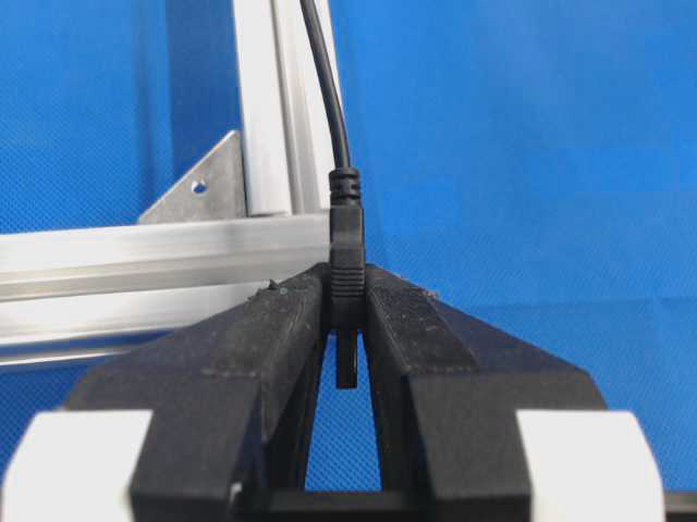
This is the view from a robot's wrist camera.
At what distance from the camera does the spot at (52, 487) appear? Tell me briefly. -> Depth: 62 millimetres.
At what distance from the camera does the spot at (264, 36) appear? Tell me briefly. -> Depth: 212 millimetres.
At what distance from the camera does the spot at (600, 382) appear? Tell me briefly. -> Depth: 212 millimetres.
At what distance from the camera does the spot at (127, 61) appear? Tell me briefly. -> Depth: 233 millimetres.
At what distance from the camera does the spot at (496, 200) appear? Tell me briefly. -> Depth: 232 millimetres.
